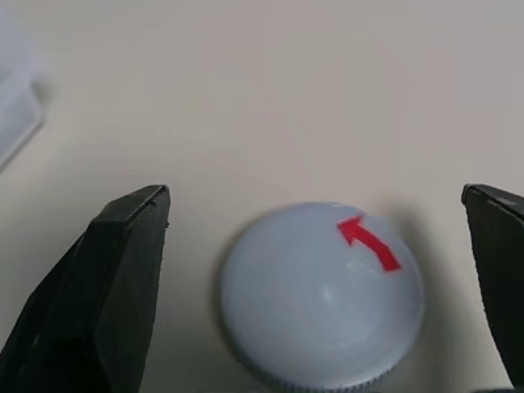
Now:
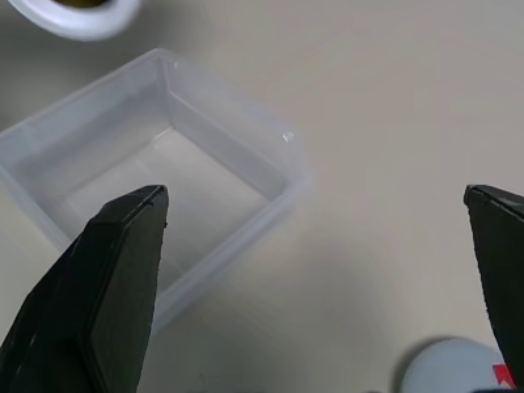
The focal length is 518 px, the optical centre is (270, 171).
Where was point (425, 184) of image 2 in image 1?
[234, 35]
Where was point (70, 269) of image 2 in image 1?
on the gripper
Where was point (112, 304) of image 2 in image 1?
on the gripper
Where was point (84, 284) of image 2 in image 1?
on the gripper
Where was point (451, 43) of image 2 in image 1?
out of view
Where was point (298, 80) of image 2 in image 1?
out of view
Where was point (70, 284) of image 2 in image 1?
on the gripper
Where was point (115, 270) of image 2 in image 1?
on the gripper
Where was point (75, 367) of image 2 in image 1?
on the gripper
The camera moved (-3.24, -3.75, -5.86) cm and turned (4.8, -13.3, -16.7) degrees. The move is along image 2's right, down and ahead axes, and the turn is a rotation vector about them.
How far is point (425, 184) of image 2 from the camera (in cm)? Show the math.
Match in image 1: (234, 35)
Lens distortion: small
Without the rotation = (234, 35) rotated by (-4.8, 13.3, 16.7) degrees = (388, 91)
Disparity in y = 91 − 184 = -93 px
Pixels from centre = 91 − 171 = -80 px
Depth = (focal length × move down − pixels from centre × move ahead) / disparity = (518 × (-3.75) − (-80) × (-5.86)) / (-93) = (-1942.5 − 468.8) / (-93) = -2411.3 / (-93) = 25.9 cm
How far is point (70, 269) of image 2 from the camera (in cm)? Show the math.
Match in image 1: it moves with the camera, so can't triangulate
Estimated depth ≈ 9.1 cm
